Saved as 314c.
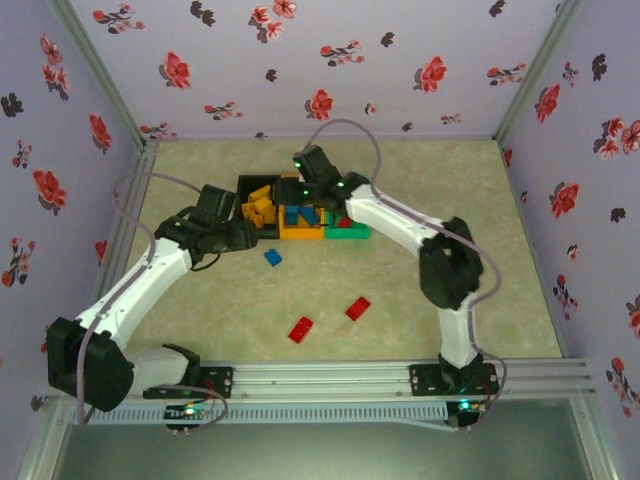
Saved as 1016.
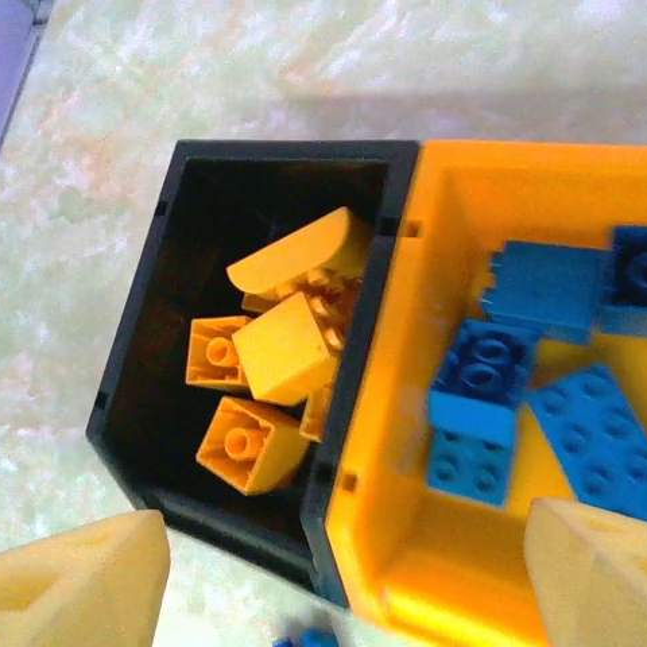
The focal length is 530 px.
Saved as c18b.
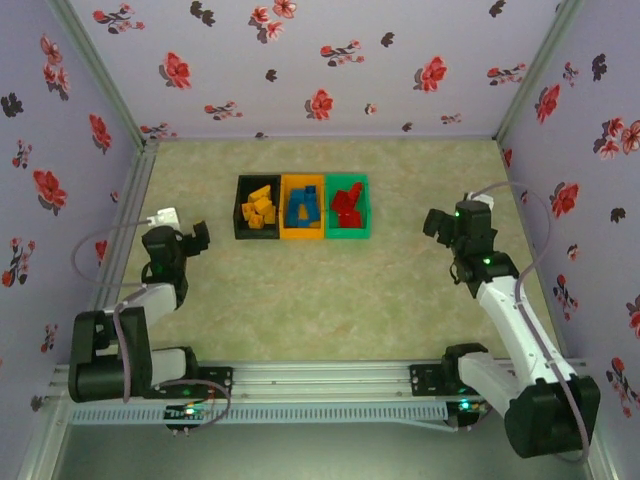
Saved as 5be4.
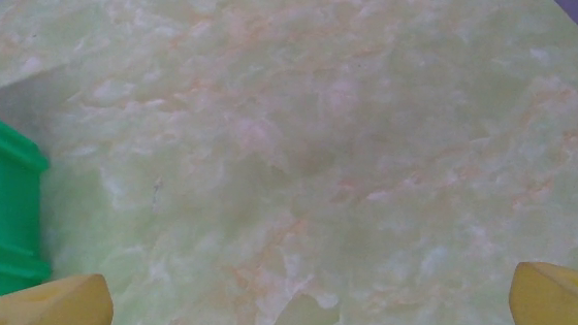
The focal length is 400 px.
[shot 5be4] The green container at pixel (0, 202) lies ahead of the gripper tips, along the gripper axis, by 154 mm.
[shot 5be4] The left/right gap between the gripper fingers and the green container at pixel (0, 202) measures 205 mm left.
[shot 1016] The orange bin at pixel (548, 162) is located 137 mm from the end effector's fingertips.
